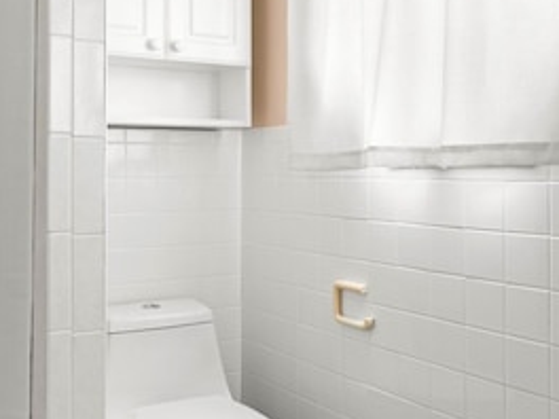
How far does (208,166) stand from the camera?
8.18ft

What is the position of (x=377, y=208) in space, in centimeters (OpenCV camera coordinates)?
(26, 0, 200)

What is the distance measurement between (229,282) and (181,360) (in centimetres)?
40

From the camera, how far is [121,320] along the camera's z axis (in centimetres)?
213

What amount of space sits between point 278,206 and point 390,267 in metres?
0.54

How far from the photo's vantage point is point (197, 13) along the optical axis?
7.49ft

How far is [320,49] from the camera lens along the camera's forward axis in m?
2.08

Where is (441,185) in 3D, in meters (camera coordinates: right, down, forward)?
(0.38, -0.06, 1.81)

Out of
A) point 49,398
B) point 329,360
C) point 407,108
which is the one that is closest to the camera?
point 49,398

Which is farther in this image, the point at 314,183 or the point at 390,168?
the point at 314,183

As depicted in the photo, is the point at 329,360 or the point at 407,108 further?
the point at 329,360

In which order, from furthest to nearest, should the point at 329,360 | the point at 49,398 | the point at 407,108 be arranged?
the point at 329,360 > the point at 407,108 > the point at 49,398

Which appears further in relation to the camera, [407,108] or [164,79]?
[164,79]

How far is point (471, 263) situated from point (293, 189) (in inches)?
28.5

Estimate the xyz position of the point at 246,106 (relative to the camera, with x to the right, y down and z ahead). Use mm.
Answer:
(-109, -325, 2410)

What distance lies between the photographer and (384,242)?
6.49 feet

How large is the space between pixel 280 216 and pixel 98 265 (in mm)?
899

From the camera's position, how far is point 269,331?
2.43 metres

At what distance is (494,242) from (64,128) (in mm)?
956

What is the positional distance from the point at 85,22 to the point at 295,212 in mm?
965

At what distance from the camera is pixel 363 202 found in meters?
2.05

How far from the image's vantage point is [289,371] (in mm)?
2346

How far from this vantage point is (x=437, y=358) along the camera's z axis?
1825mm
